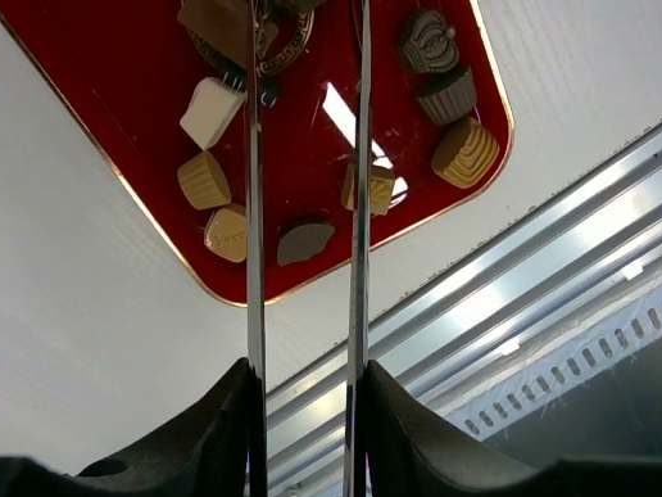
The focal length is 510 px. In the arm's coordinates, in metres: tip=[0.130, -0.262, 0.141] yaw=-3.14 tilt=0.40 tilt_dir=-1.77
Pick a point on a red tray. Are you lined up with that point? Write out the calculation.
Red tray: pixel (121, 63)
Where the gripper would land: (289, 239)
Error right in the image ≈ -0.071 m
Error up in the image ≈ 0.079 m
Image right, in the arm's axes = (cos(yaw), sin(yaw)) = (cos(-3.14), sin(-3.14)) = (-1.000, -0.002)
Image up, in the arm's axes = (-sin(yaw), cos(yaw)) = (0.002, -1.000)
Move = error right × image right + error up × image up = -0.071 × (-1.000, -0.002) + 0.079 × (0.002, -1.000) = (0.071, -0.079) m
Goal = tip + move = (0.130, -0.262) + (0.071, -0.079) = (0.201, -0.341) m
Distance to move = √(0.071² + (-0.079)²) = 0.106 m
Lined up (within 0.02 m)? 0.106 ≥ 0.02, so no
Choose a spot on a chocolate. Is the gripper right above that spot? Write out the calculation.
Chocolate: pixel (447, 96)
Where the gripper would land: (289, 239)
Error right in the image ≈ 0.070 m
Error up in the image ≈ 0.067 m
Image right, in the arm's axes = (cos(yaw), sin(yaw)) = (cos(-3.14), sin(-3.14)) = (-1.000, -0.002)
Image up, in the arm's axes = (-sin(yaw), cos(yaw)) = (0.002, -1.000)
Move = error right × image right + error up × image up = 0.070 × (-1.000, -0.002) + 0.067 × (0.002, -1.000) = (-0.070, -0.067) m
Goal = tip + move = (0.130, -0.262) + (-0.070, -0.067) = (0.060, -0.329) m
Distance to move = √((-0.070)² + (-0.067)²) = 0.097 m
Lined up (within 0.02 m)? 0.097 ≥ 0.02, so no
